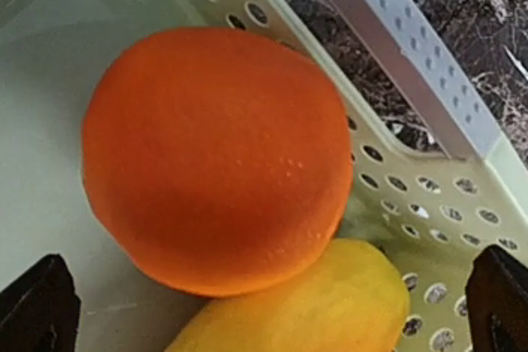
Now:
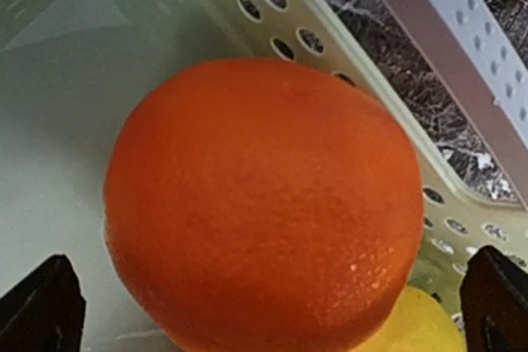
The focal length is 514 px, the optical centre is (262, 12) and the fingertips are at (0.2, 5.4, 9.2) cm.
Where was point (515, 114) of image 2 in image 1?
[421, 64]
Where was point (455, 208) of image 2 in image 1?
[393, 165]
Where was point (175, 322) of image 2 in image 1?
[136, 237]
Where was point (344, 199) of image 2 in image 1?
[272, 127]
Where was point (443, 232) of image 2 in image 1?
[388, 192]
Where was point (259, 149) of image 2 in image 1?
[204, 87]
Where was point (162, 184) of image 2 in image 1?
[125, 115]
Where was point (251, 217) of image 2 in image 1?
[195, 137]
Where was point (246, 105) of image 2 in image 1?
[194, 55]
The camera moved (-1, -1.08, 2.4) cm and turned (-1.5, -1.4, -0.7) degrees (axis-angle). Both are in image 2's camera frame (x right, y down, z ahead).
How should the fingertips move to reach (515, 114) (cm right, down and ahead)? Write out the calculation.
Match in image 1: (421, 64)
Lens distortion: too large to triangulate
Depth ≈ 9.2 cm
Right of the camera ≈ 5.0 cm
Down from the camera ≈ 2.0 cm
Offset = (right, down, depth) − fingertips = (5.0, 2.0, 9.2) − (0.2, 5.4, 9.2) = (4.8, -3.4, 0.0) cm
Between the fingers? no
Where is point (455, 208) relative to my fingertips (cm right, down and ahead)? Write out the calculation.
Match in image 1: (393, 165)
Lens distortion: too large to triangulate
Depth ≈ 13.0 cm
Right of the camera ≈ 5.4 cm
Down from the camera ≈ 5.5 cm
Offset = (right, down, depth) − fingertips = (5.4, 5.5, 13.0) − (0.2, 5.4, 9.2) = (5.2, 0.1, 3.8) cm
Between the fingers? no
